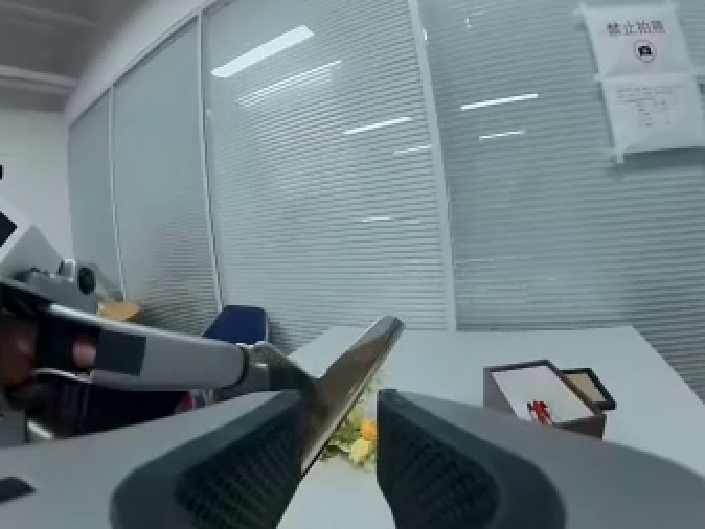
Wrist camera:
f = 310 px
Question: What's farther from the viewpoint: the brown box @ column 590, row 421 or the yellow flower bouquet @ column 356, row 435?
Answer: the yellow flower bouquet

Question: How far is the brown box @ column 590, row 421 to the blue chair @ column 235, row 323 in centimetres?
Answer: 134 cm

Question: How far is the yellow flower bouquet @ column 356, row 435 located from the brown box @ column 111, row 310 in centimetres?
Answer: 202 cm

